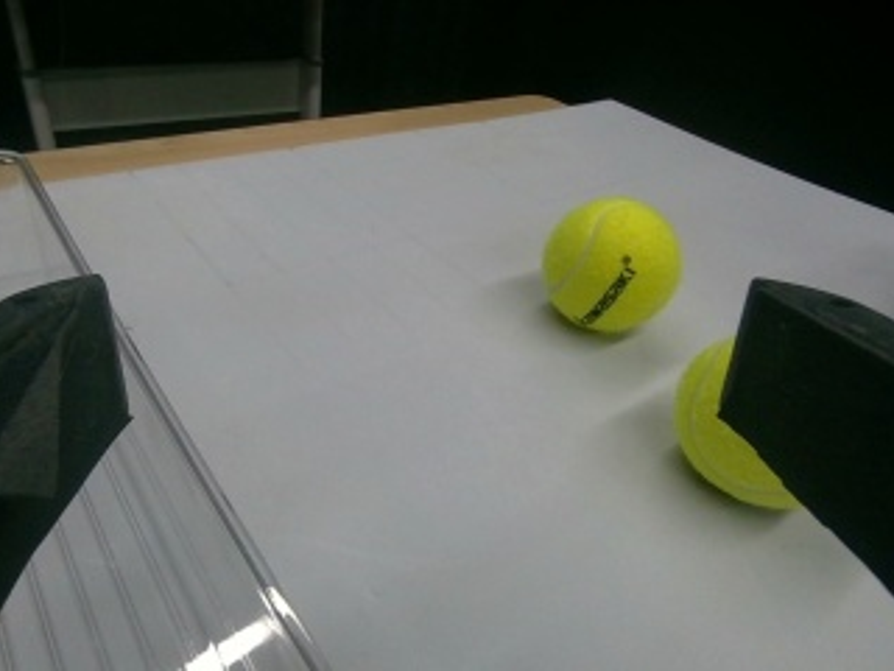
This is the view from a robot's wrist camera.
In this image, the depth of the ball @ (613, 255) is roughly eleven inches.
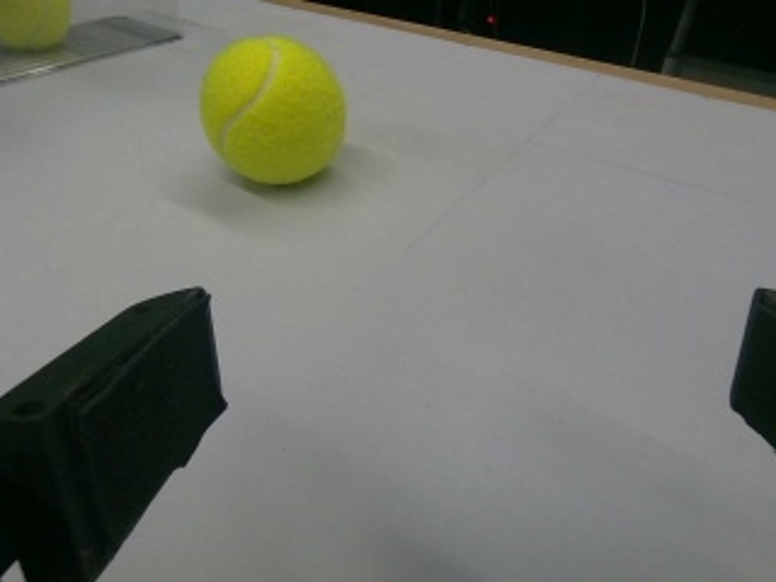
In this image, the depth of the ball @ (272, 100) is roughly nine inches.
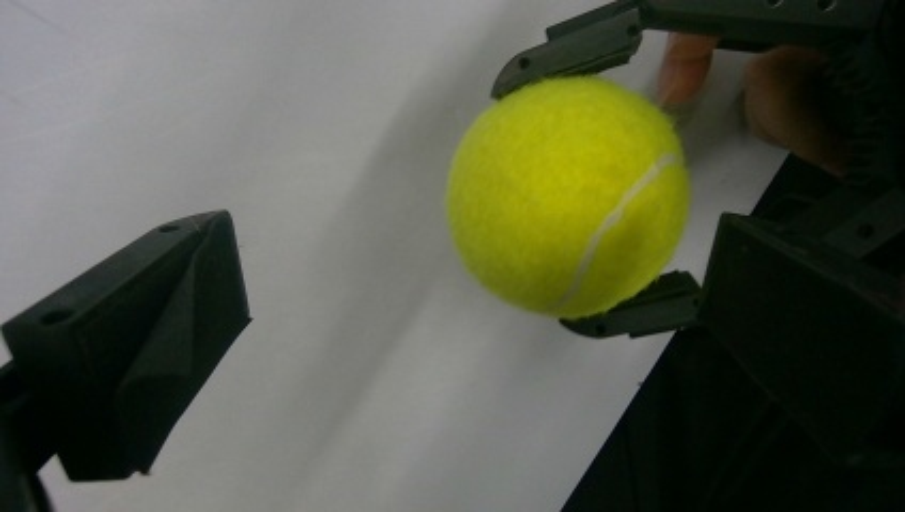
In this image, the depth of the ball is roughly four inches.
